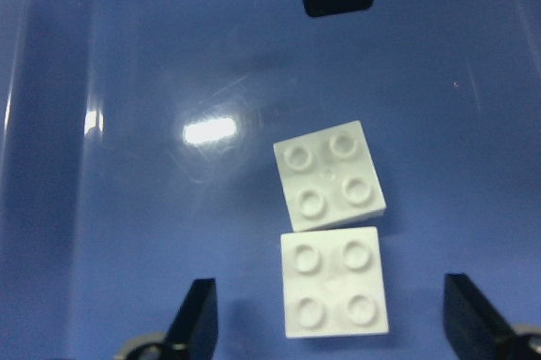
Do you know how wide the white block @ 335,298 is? Roughly 0.031 meters.
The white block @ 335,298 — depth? Roughly 0.135 meters.
